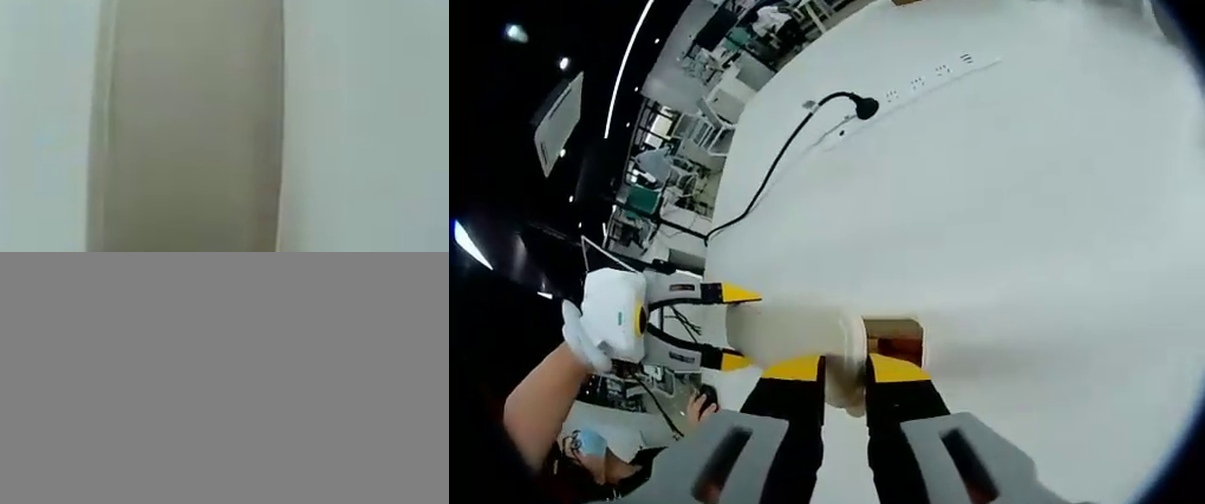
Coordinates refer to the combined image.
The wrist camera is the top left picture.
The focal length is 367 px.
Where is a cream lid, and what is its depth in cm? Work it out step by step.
Position in the image: (185, 125)
Opposite edges: (89, 114), (281, 123)
Apparent size = sqrt((281 - 89)^2 + (123 - 114)^2) = 192 px
Actual size: about 5.5 cm
Depth = focal length * actual size / apparent size = 367 * 5.5 / 192 = 10.5 cm
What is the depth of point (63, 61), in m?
0.206
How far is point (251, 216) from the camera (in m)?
0.097
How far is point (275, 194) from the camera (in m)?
0.103
